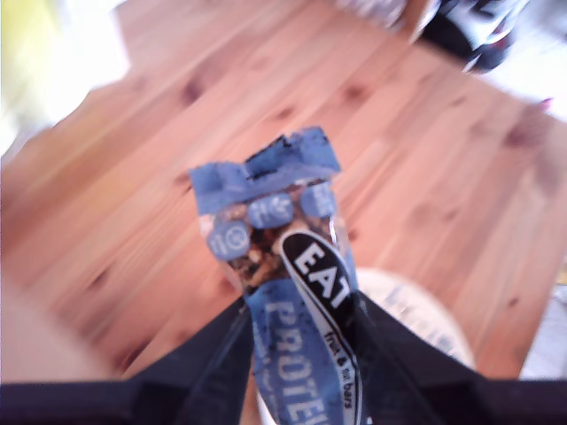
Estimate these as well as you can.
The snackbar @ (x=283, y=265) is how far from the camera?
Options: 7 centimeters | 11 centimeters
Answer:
11 centimeters
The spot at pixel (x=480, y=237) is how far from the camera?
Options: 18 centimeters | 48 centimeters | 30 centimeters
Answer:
48 centimeters
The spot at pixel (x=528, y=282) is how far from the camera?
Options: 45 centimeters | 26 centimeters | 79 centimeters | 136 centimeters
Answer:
45 centimeters
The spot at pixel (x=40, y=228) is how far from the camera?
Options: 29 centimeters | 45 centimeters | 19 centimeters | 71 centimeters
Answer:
45 centimeters
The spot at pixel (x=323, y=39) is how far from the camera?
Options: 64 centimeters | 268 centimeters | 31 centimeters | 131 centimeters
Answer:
64 centimeters
